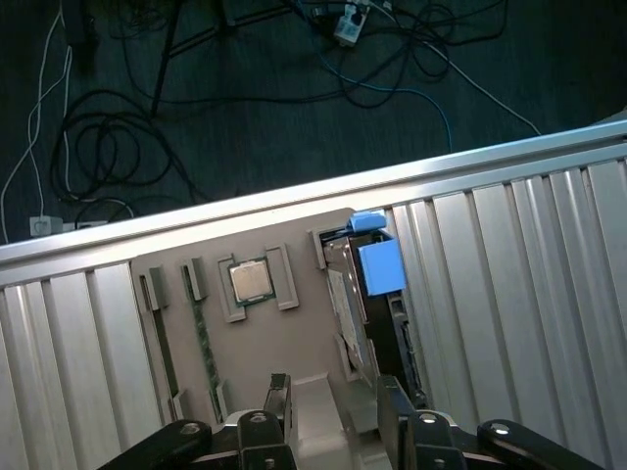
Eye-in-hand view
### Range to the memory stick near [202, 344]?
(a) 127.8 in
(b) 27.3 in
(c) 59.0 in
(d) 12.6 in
(d) 12.6 in

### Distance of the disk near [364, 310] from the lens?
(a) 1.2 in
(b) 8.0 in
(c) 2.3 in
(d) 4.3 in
(b) 8.0 in

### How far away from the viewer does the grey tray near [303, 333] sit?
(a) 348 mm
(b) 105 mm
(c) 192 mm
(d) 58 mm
(a) 348 mm

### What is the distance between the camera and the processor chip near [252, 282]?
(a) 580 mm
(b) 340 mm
(b) 340 mm

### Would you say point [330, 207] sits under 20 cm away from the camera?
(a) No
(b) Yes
(a) No

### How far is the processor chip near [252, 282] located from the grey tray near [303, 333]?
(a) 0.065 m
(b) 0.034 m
(a) 0.065 m

